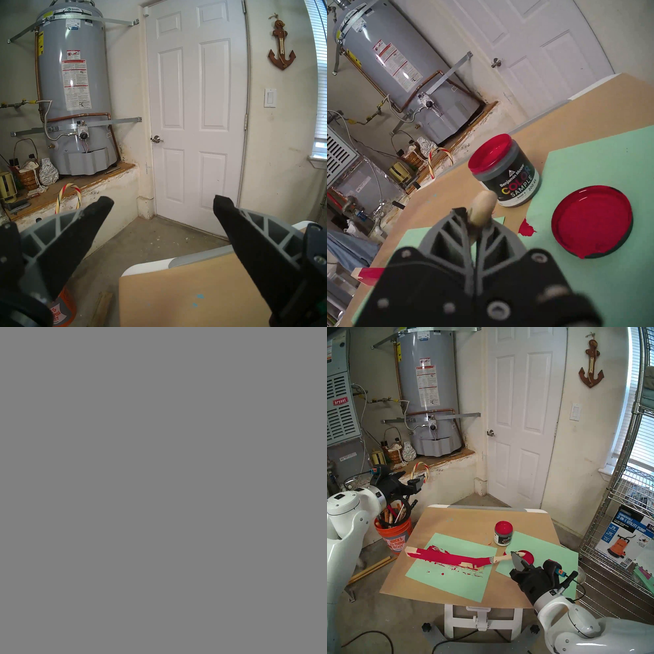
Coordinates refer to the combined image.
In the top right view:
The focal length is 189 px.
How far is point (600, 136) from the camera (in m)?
0.238
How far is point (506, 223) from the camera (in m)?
0.241
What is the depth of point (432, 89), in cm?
154.4
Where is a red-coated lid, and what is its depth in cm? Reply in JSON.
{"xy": [591, 222], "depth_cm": 15.9}
